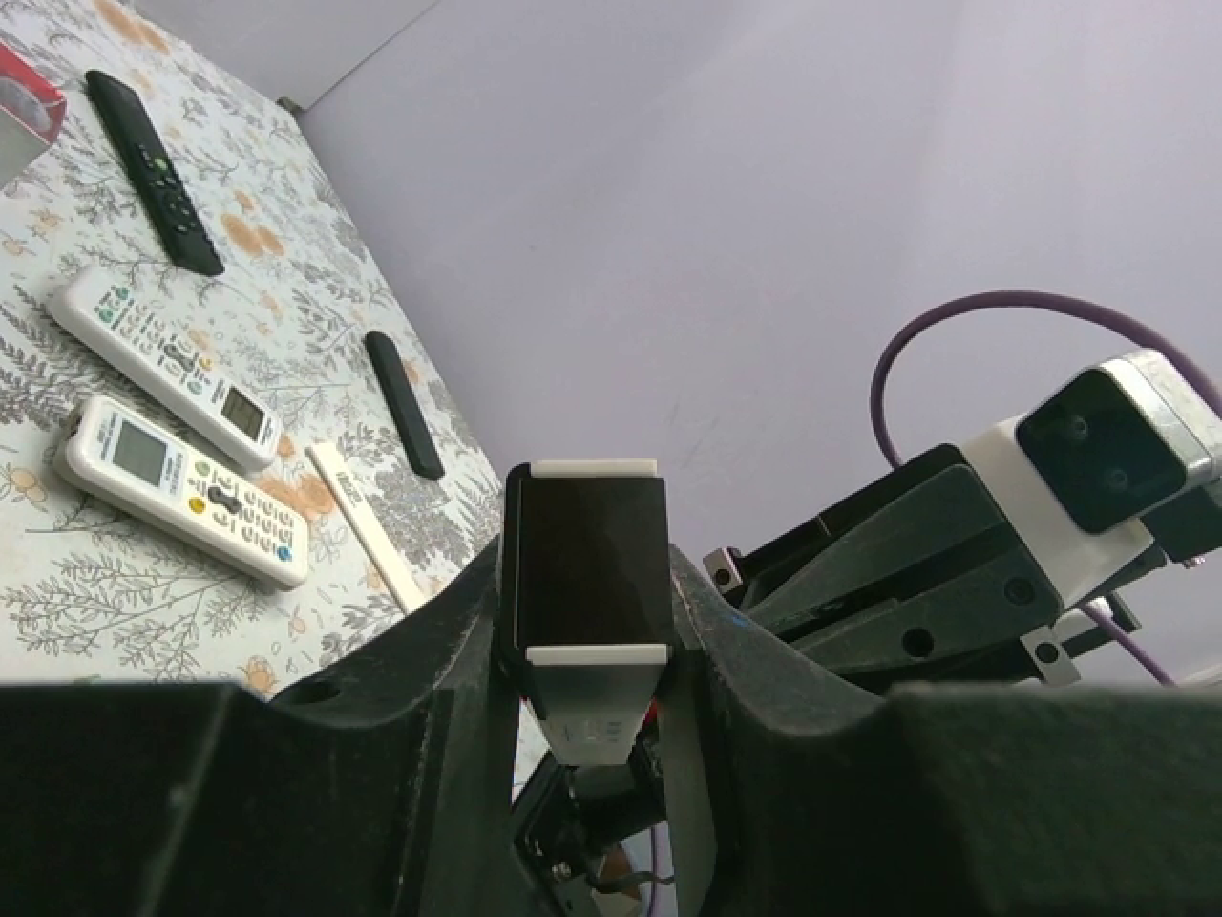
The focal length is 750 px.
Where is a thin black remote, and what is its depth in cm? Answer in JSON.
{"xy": [125, 119], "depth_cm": 49.7}
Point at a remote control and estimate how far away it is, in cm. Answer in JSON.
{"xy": [117, 457], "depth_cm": 32.6}
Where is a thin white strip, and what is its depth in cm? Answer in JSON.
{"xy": [325, 457], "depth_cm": 51.7}
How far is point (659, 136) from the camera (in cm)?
80.3
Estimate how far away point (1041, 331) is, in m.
0.729
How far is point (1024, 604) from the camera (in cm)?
20.7
